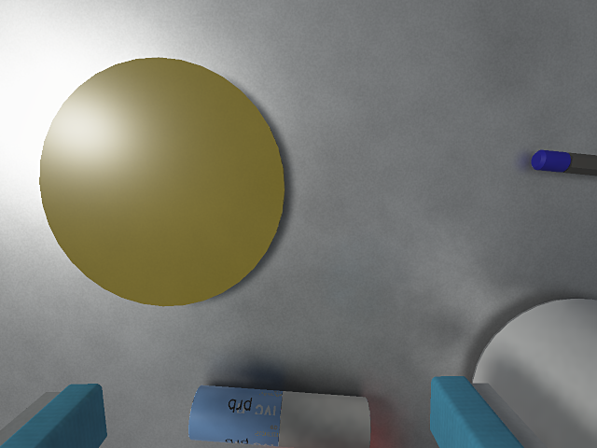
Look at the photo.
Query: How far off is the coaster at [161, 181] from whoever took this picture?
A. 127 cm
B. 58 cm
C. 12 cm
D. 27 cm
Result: C
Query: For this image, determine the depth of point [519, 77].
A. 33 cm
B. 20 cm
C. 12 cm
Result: C
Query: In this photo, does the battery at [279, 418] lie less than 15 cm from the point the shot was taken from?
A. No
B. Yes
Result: B
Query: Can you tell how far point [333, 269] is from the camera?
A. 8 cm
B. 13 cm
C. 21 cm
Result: B
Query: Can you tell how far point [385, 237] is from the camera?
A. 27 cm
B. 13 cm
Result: B
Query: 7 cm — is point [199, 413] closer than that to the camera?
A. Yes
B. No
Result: B
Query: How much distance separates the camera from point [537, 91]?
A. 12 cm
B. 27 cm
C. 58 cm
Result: A
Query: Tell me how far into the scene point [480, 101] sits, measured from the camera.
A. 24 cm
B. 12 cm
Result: B
